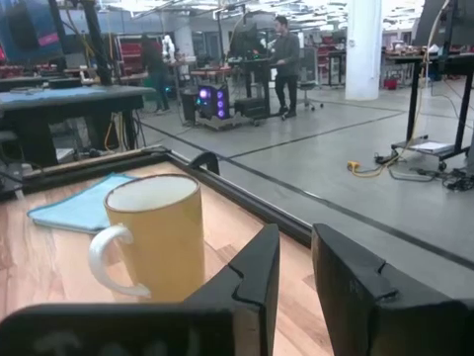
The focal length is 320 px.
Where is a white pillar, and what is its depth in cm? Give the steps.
Position in the image: (364, 35)
Edge pixels: (346, 49), (380, 50)
Span in the image = sqrt((380 - 346)**2 + (50 - 49)**2) = 34 px
Real span ~ 51.9 cm
Depth = focal length * real span / span in the image = 320 * 51.9 / 34 = 488.5 cm
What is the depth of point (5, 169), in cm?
65.3
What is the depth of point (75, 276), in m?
0.391
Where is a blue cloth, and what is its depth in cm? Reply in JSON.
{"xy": [77, 214], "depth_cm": 53.5}
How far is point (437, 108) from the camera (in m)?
4.676
